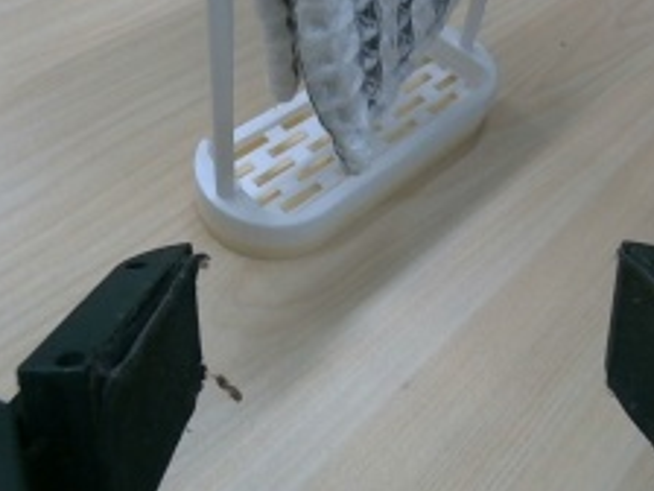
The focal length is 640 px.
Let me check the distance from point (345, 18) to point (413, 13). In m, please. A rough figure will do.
0.05 m
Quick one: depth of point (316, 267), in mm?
267 mm
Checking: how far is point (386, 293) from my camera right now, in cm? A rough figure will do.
26 cm
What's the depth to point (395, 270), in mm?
270 mm
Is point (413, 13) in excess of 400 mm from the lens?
no
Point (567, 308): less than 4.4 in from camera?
no
